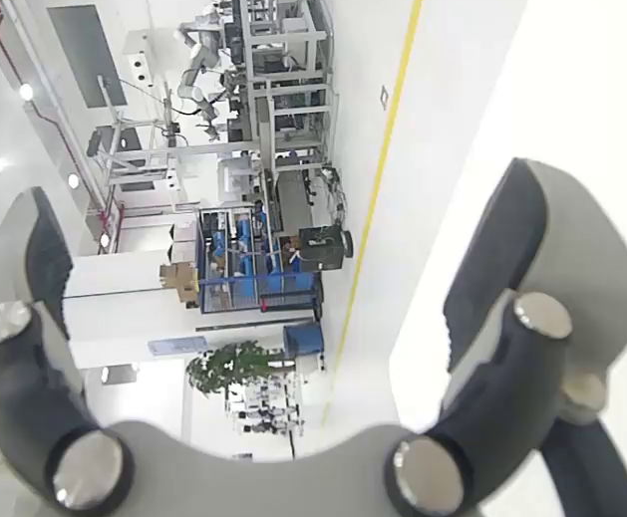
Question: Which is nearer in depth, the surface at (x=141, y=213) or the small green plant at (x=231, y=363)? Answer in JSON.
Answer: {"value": "small green plant at (x=231, y=363)"}

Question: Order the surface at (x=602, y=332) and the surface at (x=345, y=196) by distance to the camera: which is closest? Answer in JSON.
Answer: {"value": "surface at (x=602, y=332)"}

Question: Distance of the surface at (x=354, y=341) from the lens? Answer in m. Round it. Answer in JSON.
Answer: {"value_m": 4.5}

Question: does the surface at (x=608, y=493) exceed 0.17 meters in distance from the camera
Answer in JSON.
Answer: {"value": false}

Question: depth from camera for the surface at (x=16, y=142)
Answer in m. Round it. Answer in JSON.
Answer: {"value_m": 5.5}

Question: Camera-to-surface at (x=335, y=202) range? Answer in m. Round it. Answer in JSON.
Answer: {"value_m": 4.4}

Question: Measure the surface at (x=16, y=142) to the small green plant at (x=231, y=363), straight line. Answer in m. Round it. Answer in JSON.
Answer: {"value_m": 4.2}

